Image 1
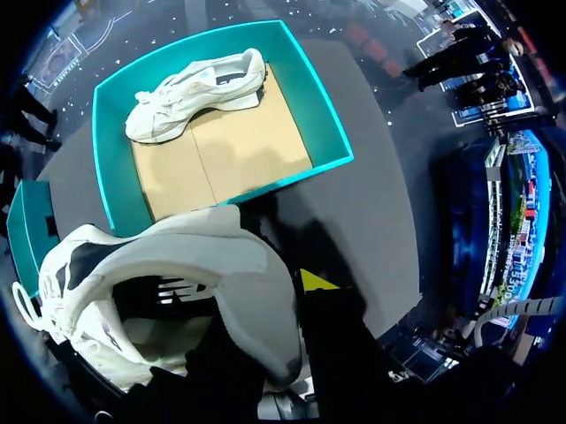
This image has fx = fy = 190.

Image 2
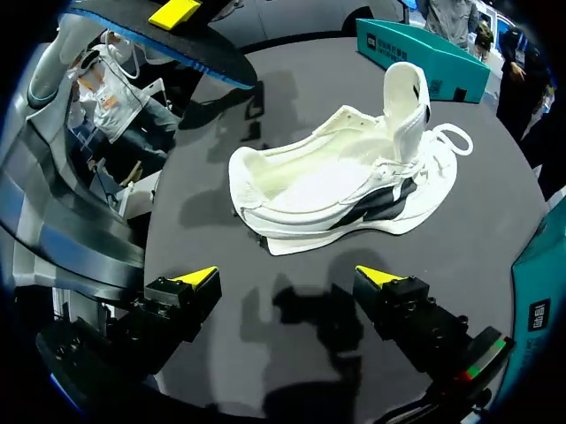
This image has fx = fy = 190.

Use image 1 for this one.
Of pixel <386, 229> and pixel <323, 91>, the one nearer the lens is pixel <323, 91>.
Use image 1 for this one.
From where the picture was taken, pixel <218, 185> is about 342mm away.
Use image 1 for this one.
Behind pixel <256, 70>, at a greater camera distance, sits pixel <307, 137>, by 112mm.
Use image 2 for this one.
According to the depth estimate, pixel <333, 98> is 344mm from the camera.
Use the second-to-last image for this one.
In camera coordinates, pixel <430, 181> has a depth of 1543mm.
